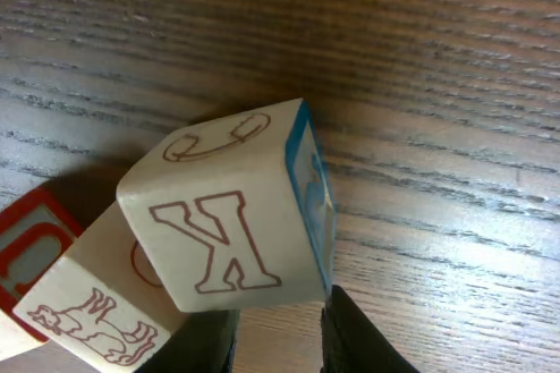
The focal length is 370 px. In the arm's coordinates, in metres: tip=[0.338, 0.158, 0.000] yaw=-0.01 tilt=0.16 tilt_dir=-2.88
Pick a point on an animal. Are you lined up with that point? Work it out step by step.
Animal: at (79, 322)
Where the gripper would land: (281, 277)
Error right in the picture ≈ -0.040 m
Error up in the picture ≈ 0.008 m (measured in the arm's xy plane; from this camera angle, the point appears below the landing spot)
Picture right, in the arm's axes = (cos(yaw), sin(yaw)) = (cos(-0.01), sin(-0.01)) = (1.000, -0.010)
Picture up, in the arm's axes = (-sin(yaw), cos(yaw)) = (0.010, 1.000)
Move = error right × picture right + error up × picture up = -0.040 × (1.000, -0.010) + 0.008 × (0.010, 1.000) = (-0.040, 0.008) m
Target = tip + move = (0.338, 0.158) + (-0.040, 0.008) = (0.298, 0.166) m
Length of the move = √((-0.040)² + 0.008²) = 0.041 m
Lined up (within 0.02 m)? 0.041 ≥ 0.02, so no
